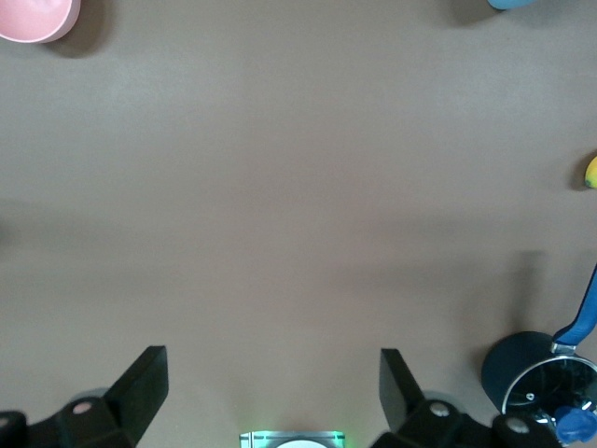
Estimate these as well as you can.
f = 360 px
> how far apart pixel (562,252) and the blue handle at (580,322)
11.9 centimetres
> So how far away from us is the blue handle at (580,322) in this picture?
52.7 centimetres
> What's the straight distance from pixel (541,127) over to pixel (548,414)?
45.8 centimetres
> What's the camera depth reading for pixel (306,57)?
51.1 centimetres
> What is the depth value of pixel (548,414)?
57.8 centimetres
